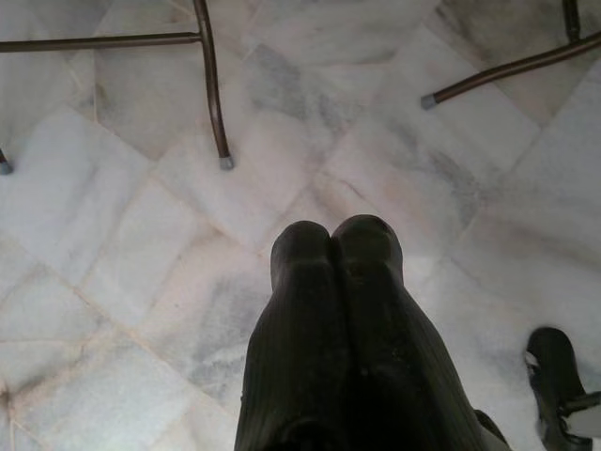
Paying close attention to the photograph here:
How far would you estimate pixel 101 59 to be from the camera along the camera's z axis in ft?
2.50

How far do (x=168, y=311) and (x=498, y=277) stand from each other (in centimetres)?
55.3

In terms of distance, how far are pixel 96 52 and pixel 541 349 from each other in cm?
96.5

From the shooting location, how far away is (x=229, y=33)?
2.411 feet

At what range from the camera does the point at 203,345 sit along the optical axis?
642 millimetres

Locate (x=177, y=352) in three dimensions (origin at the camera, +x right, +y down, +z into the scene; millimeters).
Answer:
(-212, 214, 638)

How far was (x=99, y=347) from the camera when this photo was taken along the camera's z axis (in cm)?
64.9

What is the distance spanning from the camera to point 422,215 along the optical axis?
0.64 metres

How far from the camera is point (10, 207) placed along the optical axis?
0.71 meters

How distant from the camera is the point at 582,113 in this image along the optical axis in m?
0.66

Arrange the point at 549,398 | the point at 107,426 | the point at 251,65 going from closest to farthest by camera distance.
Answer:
the point at 549,398, the point at 107,426, the point at 251,65

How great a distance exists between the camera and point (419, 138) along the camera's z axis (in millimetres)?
665

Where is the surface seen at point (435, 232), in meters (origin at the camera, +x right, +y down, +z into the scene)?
(0.218, 0.013, 0.636)

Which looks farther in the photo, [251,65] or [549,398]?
[251,65]

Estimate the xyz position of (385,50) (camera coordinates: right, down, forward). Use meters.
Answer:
(0.151, -0.324, 0.709)

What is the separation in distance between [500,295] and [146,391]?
596 millimetres

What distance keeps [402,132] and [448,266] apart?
9.54 inches

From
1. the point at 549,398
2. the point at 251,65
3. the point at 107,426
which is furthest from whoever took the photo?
the point at 251,65

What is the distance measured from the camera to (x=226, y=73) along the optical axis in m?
0.72

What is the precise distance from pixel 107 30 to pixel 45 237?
1.409ft

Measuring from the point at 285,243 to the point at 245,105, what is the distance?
2.177ft
